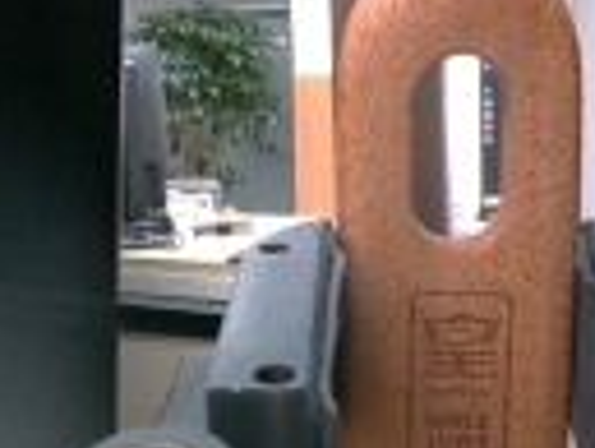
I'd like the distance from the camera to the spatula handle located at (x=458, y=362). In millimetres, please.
96

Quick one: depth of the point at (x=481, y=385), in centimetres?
9.6

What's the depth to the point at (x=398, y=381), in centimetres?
9.7

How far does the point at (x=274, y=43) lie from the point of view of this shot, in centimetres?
526.5

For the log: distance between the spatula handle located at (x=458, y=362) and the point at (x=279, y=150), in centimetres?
521.3

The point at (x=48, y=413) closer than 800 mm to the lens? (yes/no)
no

